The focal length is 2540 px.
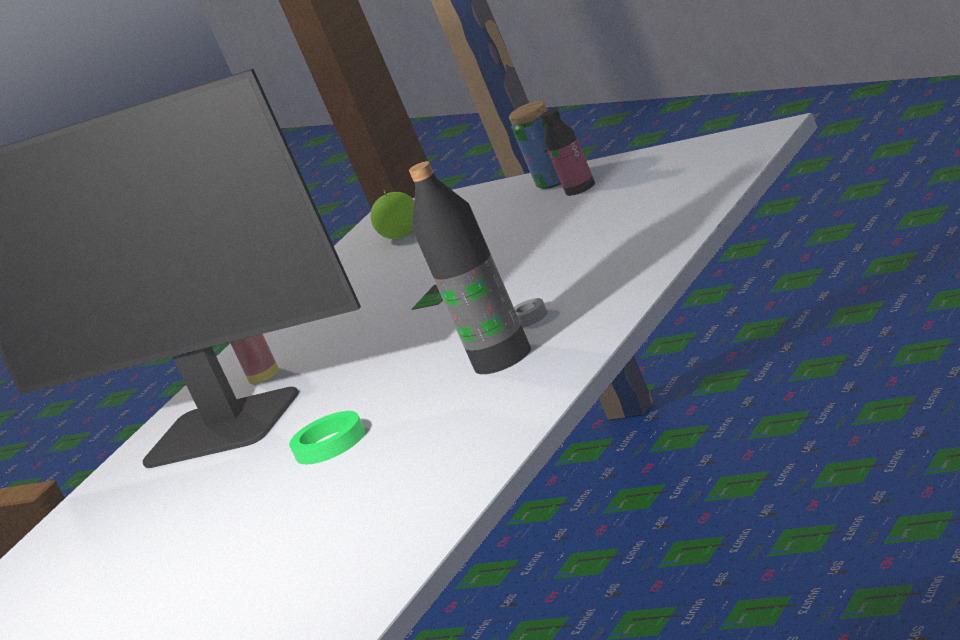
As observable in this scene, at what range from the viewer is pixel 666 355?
5830 mm

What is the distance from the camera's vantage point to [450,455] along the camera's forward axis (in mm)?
3384

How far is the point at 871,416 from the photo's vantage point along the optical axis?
16.762ft

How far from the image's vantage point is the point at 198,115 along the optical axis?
3.58 metres

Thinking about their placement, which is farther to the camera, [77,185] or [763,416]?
[763,416]

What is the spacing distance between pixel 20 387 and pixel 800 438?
1.84 m

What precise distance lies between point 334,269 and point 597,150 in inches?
154.10

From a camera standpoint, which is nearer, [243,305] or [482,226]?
[243,305]

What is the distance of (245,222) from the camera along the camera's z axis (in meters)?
3.64

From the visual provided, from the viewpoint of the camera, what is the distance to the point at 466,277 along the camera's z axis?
11.630ft

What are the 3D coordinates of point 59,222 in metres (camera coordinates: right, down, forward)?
(-0.622, -0.144, 3.747)

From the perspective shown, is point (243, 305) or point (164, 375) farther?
point (164, 375)

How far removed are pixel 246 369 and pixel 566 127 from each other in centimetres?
67.4

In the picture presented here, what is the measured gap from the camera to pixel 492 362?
3.59 metres

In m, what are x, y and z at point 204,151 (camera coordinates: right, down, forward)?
(-0.392, -0.240, 3.608)

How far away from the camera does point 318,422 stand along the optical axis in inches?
142.70

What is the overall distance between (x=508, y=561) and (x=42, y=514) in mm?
942

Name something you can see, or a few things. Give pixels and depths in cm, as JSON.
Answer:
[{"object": "jar", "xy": [534, 143], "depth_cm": 424.1}]
